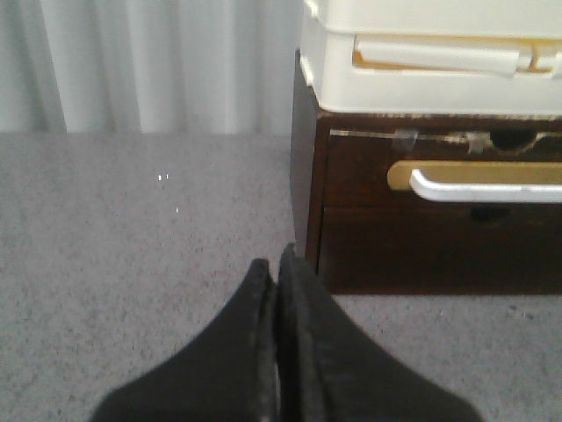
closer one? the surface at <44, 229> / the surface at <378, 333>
the surface at <378, 333>
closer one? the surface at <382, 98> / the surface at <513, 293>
the surface at <382, 98>
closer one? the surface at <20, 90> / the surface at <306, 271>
the surface at <306, 271>
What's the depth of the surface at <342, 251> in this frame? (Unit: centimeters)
Roughly 42.7 centimetres from the viewpoint.
